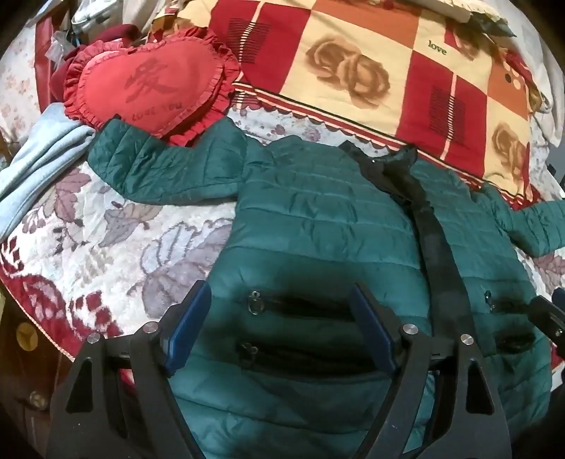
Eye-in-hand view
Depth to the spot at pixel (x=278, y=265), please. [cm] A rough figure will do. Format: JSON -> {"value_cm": 18}
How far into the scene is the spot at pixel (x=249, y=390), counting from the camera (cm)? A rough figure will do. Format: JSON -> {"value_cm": 12}
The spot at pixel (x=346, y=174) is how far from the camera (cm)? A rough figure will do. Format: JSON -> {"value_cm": 31}
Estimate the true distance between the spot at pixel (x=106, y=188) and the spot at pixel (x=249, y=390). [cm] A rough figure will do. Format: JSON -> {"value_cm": 41}
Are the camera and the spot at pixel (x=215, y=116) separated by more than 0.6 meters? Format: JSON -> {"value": false}
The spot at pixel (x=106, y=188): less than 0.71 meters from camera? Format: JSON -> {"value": true}
